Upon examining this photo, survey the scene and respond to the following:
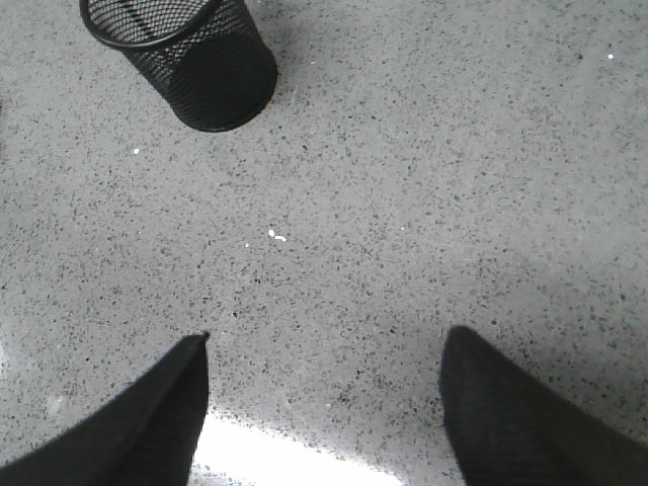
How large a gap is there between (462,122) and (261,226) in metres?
0.14

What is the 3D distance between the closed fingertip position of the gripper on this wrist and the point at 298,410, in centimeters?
17.5

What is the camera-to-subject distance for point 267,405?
0.28 meters

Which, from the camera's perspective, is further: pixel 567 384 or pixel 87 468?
pixel 567 384

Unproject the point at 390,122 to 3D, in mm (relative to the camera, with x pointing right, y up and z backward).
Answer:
(41, 72, -325)

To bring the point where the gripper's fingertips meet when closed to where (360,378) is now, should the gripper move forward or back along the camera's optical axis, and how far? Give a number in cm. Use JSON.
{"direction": "forward", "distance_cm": 15.9}

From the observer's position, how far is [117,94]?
379 mm

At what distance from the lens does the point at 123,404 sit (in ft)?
0.27

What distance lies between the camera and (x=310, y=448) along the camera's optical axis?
270 millimetres

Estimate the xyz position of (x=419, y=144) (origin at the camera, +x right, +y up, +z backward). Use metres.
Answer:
(0.058, 0.056, -0.315)

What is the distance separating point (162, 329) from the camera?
0.31 m

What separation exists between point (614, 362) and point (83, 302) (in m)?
0.31

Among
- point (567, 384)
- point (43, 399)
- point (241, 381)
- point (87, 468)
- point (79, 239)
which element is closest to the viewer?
point (87, 468)

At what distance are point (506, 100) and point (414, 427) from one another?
203mm

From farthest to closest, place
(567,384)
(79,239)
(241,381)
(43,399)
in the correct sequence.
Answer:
(79,239), (43,399), (241,381), (567,384)

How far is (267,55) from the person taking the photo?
34.2cm

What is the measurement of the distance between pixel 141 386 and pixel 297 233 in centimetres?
22.5

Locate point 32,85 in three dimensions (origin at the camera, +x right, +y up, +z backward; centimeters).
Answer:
(-23.6, 11.7, -40.0)

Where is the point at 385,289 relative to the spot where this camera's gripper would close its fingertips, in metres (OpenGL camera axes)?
(0.033, -0.001, -0.173)

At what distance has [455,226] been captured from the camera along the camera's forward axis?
29.4 cm

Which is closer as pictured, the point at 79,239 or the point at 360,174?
the point at 360,174

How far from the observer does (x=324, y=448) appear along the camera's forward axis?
26.9cm

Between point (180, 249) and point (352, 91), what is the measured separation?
15.7 cm

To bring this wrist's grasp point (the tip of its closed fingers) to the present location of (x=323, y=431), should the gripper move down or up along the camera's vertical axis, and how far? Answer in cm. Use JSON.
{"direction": "down", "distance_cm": 7.7}

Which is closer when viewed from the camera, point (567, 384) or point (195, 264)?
point (567, 384)

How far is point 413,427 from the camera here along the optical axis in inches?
10.36

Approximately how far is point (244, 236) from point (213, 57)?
0.11 metres
